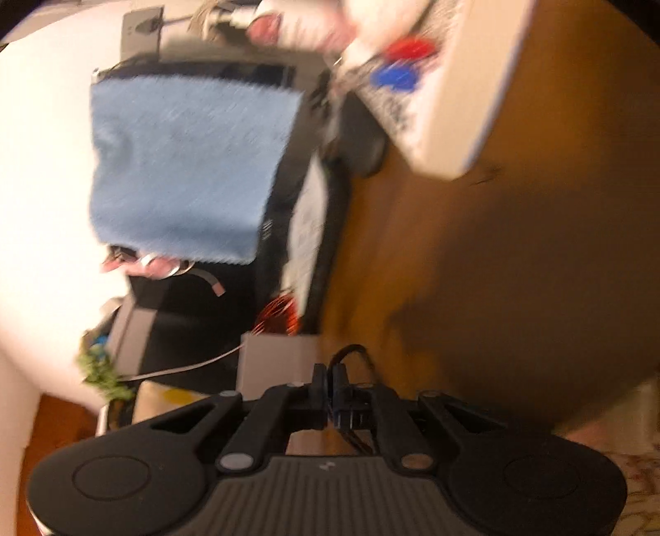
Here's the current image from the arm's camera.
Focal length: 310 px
- Would you say the spot at (419, 196) is behind the spot at (260, 152), depth-wise, from the camera's view?
A) Yes B) No
- B
- From the viewpoint of this shot, is the spot at (218, 178) under 200 mm away?
A) Yes B) No
- B
- Less than 300 mm between the lens and the spot at (222, 230)?
A) Yes B) No
- B
- The spot at (406, 376) closer than the spot at (104, 502)?
A) Yes B) No
- B
- Taking 300 mm as the threshold, is the spot at (425, 229) beyond it from the camera?
A) No B) Yes
- A
- Report the point-to-point distance between the spot at (218, 178) and the spot at (222, 230).
A) 101 mm B) 50 mm
- A
